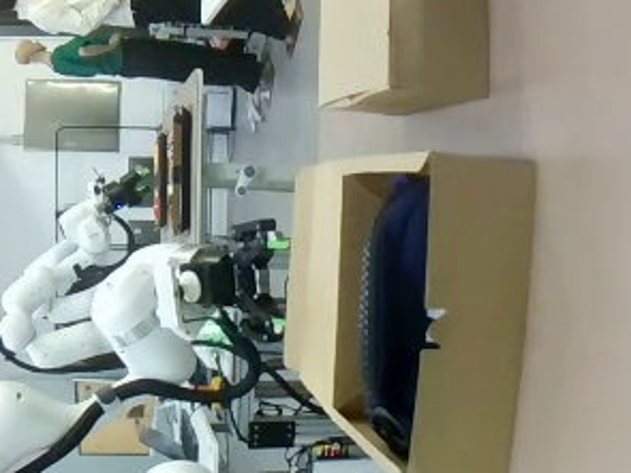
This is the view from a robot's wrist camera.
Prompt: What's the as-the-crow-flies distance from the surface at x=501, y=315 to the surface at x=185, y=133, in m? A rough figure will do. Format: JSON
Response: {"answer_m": 1.9}

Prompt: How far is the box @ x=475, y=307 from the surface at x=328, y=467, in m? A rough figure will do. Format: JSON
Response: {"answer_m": 2.3}

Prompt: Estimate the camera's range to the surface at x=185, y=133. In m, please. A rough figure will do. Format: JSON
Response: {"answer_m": 2.3}

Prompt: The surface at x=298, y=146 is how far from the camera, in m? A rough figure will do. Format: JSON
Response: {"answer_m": 4.1}

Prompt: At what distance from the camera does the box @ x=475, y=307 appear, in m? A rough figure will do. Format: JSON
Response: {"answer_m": 0.5}

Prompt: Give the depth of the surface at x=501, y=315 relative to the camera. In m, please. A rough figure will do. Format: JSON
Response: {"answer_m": 0.5}

